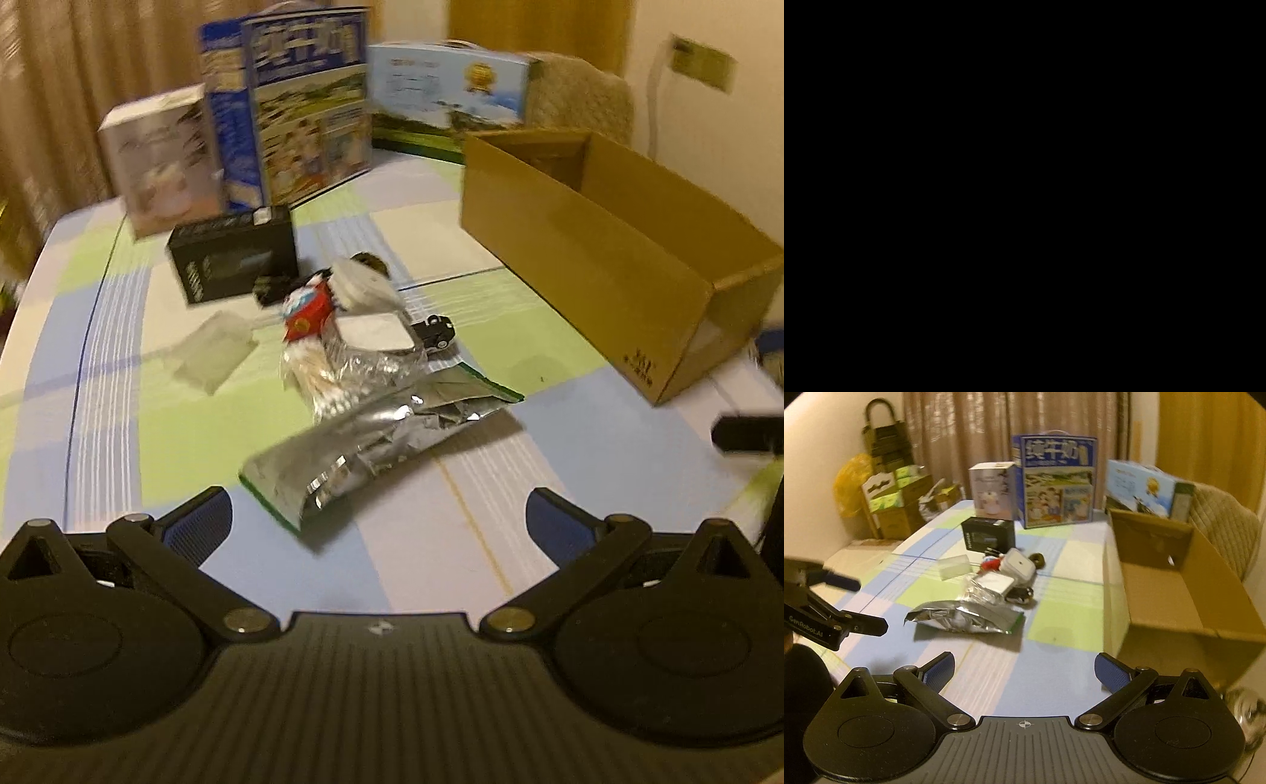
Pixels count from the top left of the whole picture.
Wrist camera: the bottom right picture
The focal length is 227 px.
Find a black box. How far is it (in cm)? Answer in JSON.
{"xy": [988, 536], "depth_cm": 51.0}
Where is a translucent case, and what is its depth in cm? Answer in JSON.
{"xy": [954, 566], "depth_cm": 47.8}
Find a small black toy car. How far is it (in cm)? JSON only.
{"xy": [1020, 595], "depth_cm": 38.9}
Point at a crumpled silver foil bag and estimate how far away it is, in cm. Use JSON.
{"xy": [965, 617], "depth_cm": 32.6}
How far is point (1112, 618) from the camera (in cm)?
28.4
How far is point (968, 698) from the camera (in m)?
0.269
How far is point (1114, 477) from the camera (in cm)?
61.2
